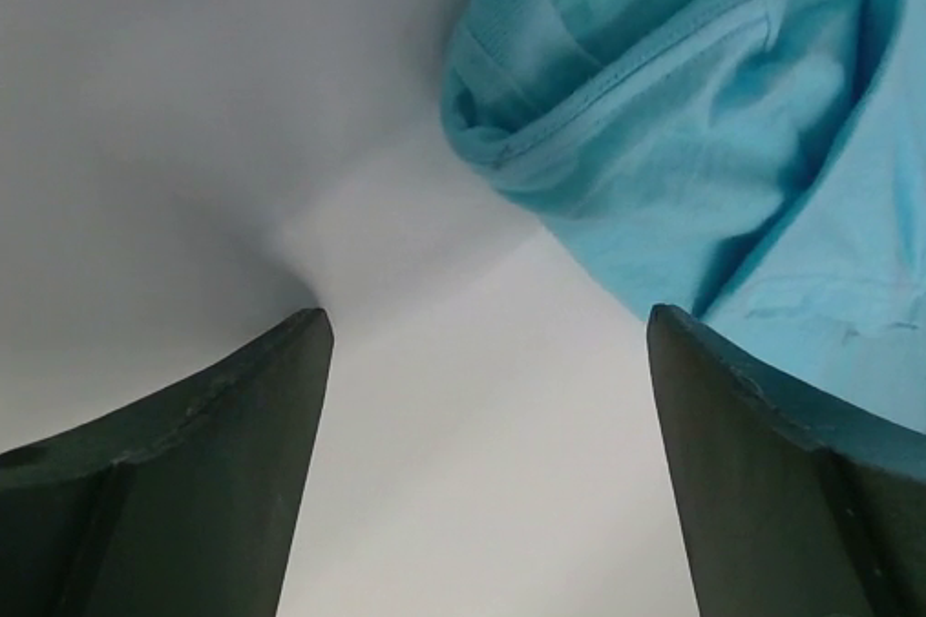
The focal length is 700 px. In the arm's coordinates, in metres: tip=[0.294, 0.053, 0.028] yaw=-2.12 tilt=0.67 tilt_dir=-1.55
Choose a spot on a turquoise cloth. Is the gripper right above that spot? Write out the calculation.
Turquoise cloth: at (747, 86)
Going straight down, the gripper lands at: (456, 274)
Offset right in the image ≈ 0.079 m
Offset up in the image ≈ 0.031 m
Image right, in the arm's axes = (cos(yaw), sin(yaw)) = (cos(-2.12), sin(-2.12)) = (-0.522, -0.853)
Image up, in the arm's axes = (-sin(yaw), cos(yaw)) = (0.853, -0.522)
Move = offset right * image right + offset up * image up = 0.079 * (-0.522, -0.853) + 0.031 * (0.853, -0.522) = (-0.015, -0.084) m
New position = tip + move = (0.294, 0.053) + (-0.015, -0.084) = (0.279, -0.031) m
Length of the move = sqrt((-0.015)^2 + (-0.084)^2) = 0.085 m
Lined up (within 0.02 m)? 0.085 >= 0.02, so no
